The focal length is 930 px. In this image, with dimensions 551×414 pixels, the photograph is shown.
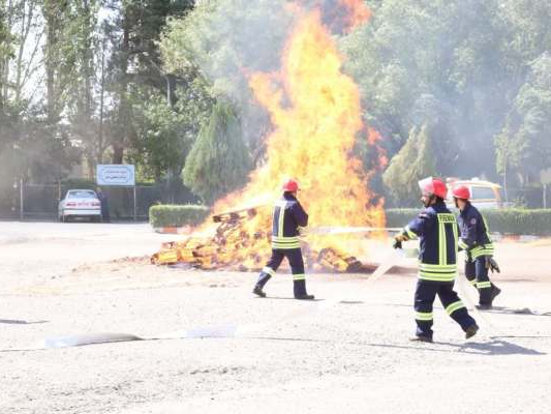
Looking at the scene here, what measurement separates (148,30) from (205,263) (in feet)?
115

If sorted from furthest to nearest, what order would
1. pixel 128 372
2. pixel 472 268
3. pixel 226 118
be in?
pixel 226 118 → pixel 472 268 → pixel 128 372

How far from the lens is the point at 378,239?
2464 centimetres

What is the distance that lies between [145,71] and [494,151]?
23.2 metres

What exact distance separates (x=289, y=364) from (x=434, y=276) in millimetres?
1926

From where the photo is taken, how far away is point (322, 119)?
54.8 ft

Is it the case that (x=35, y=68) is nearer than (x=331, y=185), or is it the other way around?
(x=331, y=185)

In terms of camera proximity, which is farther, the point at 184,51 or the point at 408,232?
the point at 184,51

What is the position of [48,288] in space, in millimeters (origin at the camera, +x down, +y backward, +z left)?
(1239, -14191, 3473)

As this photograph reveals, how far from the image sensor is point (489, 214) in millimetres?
26682

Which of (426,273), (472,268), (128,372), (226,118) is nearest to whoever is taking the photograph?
(128,372)

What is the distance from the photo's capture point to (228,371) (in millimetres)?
7416

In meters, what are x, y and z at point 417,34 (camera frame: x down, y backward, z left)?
(-5.69, -30.56, -4.68)

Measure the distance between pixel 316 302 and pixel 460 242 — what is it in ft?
6.51

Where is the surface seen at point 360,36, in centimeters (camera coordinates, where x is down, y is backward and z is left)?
(-588, -3196, -293)

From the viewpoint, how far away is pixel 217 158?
29795mm

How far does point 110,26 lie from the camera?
48.9 meters

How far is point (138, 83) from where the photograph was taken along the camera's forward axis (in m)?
50.4

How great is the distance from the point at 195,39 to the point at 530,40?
14.1m

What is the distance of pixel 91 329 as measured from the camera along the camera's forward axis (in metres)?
9.65

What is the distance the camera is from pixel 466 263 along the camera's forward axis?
1160 centimetres

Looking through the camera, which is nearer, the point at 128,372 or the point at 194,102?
the point at 128,372

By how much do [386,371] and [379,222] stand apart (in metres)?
10.0
